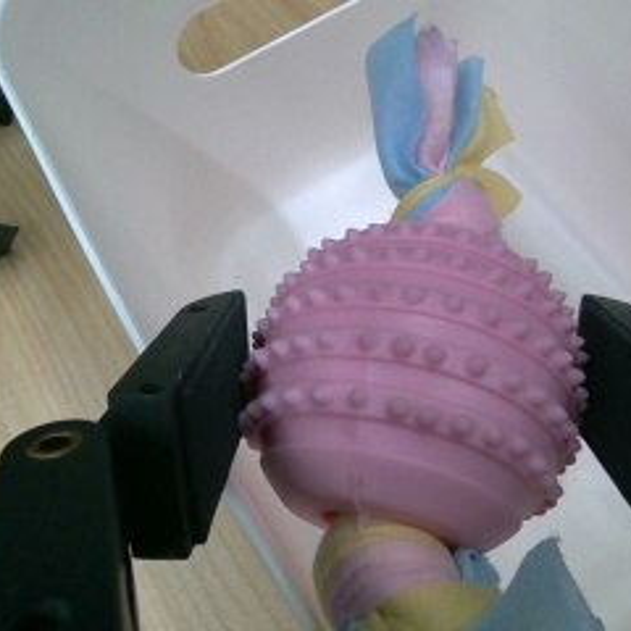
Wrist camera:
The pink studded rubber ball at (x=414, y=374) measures 2.1 inches across.
